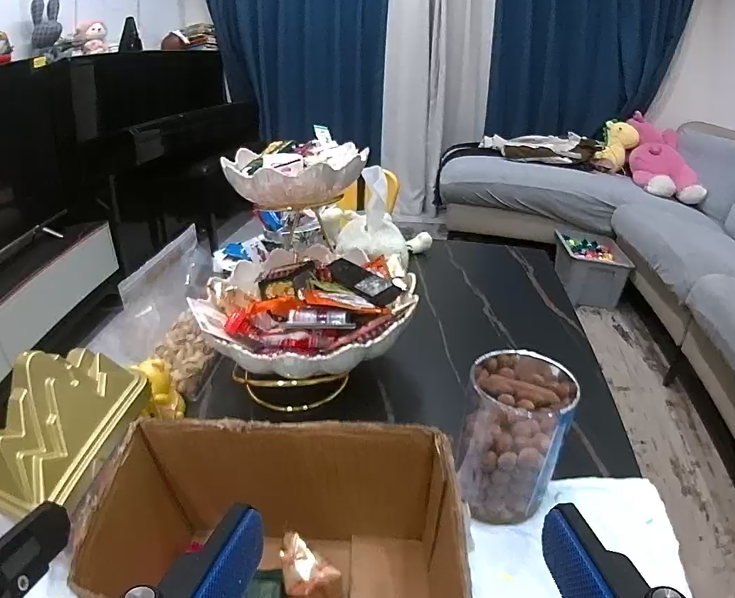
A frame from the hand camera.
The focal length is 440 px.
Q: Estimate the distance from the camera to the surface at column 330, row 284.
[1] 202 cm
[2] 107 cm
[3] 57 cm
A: 3
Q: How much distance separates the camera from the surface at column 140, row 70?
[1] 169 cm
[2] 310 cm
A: 1
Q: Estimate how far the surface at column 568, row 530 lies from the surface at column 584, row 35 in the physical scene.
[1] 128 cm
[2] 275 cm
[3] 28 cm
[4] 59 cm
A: 2
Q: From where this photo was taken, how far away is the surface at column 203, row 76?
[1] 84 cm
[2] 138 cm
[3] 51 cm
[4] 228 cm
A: 4
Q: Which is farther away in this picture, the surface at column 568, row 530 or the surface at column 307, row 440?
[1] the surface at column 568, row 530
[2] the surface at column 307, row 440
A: 2
